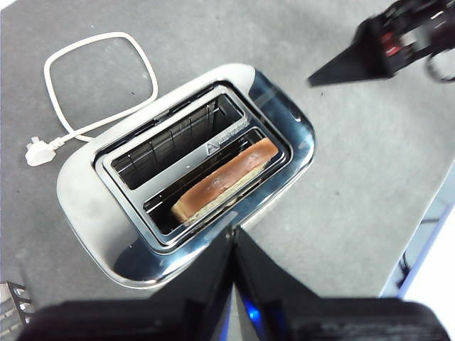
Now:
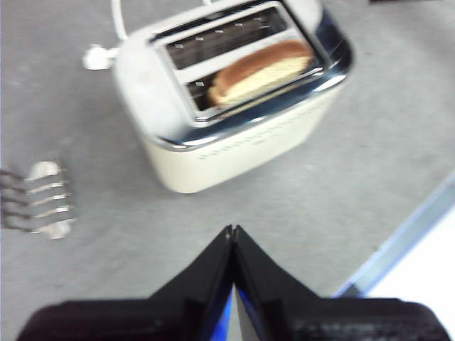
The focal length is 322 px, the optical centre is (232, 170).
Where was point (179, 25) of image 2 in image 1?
[124, 135]
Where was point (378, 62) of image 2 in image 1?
[335, 100]
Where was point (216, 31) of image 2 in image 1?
[166, 131]
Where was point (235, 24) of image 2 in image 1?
[186, 118]
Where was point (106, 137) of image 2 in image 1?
[64, 241]
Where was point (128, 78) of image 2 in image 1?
[76, 212]
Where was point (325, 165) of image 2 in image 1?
[304, 222]
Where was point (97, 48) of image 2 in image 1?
[38, 143]
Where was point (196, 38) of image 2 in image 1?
[145, 144]
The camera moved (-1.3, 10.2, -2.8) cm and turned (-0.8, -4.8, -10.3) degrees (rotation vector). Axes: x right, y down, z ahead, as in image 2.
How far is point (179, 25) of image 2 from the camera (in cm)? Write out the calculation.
Same point in image 1: (124, 135)
Lens distortion: small
Without the rotation = (124, 135) rotated by (0.8, 4.8, 10.3) degrees = (161, 115)
Parallax in y = 115 - 25 = 90 px
Pixels from centre = 115 - 170 = -55 px
Depth = (focal length * move down - pixels from centre * move ahead) / parallax = (322 * 10.2 - (-55) * (-2.8)) / 90 = (3284.4 - 154) / 90 = 3130.4 / 90 = 34.8 cm
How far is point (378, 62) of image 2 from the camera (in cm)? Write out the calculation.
Same point in image 1: (335, 100)
Lens distortion: small
Without the rotation = (335, 100) rotated by (0.8, 4.8, 10.3) degrees = (378, 116)
Parallax in y = 116 - 62 = 54 px
Pixels from centre = 116 - 170 = -54 px
Depth = (focal length * move down - pixels from centre * move ahead) / parallax = (322 * 10.2 - (-54) * (-2.8)) / 54 = (3284.4 - 151.2) / 54 = 3133.2 / 54 = 58.0 cm
